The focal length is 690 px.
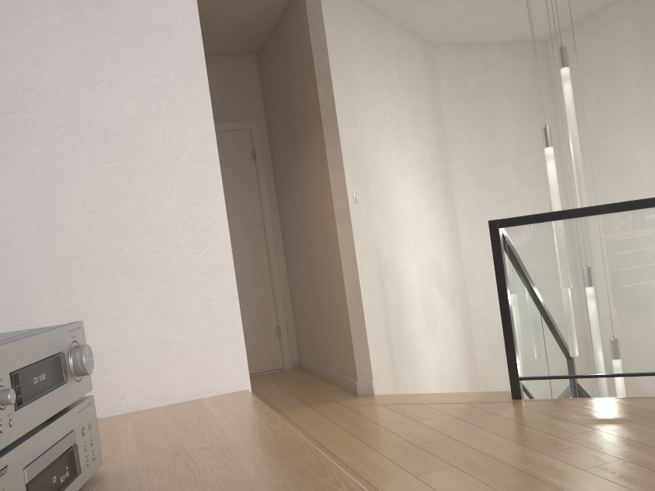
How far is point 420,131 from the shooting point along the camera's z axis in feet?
19.1

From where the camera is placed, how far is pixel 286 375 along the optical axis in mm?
5576

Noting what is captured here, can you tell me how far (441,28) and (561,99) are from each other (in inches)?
61.2

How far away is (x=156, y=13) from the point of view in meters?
1.16

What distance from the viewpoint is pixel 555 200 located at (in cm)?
467

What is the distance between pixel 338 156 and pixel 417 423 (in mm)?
1763

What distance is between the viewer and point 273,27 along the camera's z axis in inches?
208

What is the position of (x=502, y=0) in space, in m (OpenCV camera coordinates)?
(1.36, -1.91, 5.38)

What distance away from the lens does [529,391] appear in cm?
405

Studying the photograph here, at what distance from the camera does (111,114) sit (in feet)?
3.71

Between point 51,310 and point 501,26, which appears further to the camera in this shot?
point 501,26

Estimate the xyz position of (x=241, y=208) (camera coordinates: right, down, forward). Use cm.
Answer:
(-72, -31, 581)

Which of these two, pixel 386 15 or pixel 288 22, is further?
pixel 386 15

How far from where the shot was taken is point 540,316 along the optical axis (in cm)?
372

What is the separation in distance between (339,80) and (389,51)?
1.05 metres

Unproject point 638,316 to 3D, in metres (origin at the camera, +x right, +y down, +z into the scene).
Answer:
(1.59, 0.36, 3.49)

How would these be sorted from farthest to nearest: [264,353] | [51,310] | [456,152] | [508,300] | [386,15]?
[456,152] > [264,353] > [386,15] > [508,300] > [51,310]

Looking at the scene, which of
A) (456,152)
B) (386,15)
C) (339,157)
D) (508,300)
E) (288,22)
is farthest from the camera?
(456,152)

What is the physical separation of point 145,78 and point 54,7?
173mm

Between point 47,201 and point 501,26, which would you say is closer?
point 47,201

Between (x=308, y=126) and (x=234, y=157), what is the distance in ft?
4.12

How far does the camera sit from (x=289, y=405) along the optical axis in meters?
4.46

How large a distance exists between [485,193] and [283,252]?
203 cm
